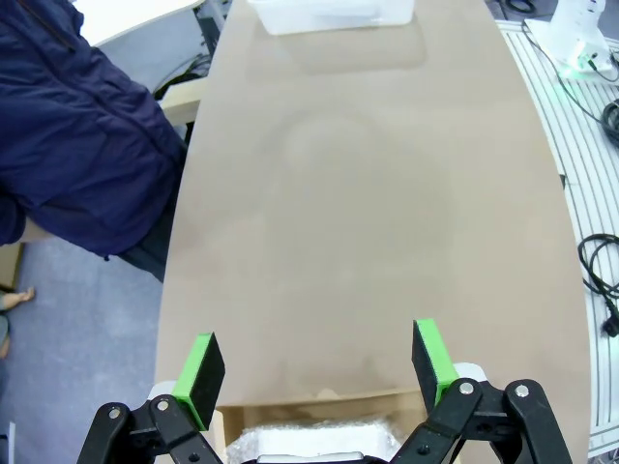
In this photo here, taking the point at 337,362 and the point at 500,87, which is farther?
the point at 500,87

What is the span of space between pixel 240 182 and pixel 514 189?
1.330 ft

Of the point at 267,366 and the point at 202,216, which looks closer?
the point at 267,366

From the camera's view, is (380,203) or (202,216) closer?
(380,203)

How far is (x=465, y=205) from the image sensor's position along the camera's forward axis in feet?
1.472

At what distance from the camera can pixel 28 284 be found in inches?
68.61

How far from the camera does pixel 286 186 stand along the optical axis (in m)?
0.504

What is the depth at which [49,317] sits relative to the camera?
1633mm

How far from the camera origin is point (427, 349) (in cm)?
11.5

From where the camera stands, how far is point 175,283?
0.481 meters

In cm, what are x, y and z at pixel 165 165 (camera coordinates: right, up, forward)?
(-28.3, 13.9, 63.1)

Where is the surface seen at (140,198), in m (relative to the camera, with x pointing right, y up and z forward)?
(-0.318, 0.073, 0.597)

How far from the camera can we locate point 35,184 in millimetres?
431

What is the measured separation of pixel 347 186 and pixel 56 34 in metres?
0.535

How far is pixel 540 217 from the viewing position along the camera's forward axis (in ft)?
1.386

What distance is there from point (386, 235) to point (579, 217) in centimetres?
42.1

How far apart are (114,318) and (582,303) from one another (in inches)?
72.30

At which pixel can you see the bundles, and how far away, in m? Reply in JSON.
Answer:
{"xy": [309, 441], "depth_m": 0.312}
